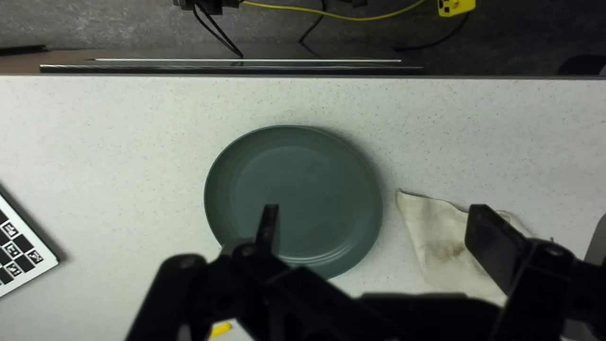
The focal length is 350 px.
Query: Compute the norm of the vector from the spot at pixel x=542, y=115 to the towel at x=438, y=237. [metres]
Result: approximately 0.206 metres
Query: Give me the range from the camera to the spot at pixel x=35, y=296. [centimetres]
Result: approximately 69.1 centimetres
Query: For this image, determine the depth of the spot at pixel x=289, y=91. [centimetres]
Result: approximately 45.3 centimetres
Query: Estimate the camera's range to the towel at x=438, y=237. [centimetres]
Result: approximately 50.4 centimetres
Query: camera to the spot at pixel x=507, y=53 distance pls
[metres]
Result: approximately 1.101 metres
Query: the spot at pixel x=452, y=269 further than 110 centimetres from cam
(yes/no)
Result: no
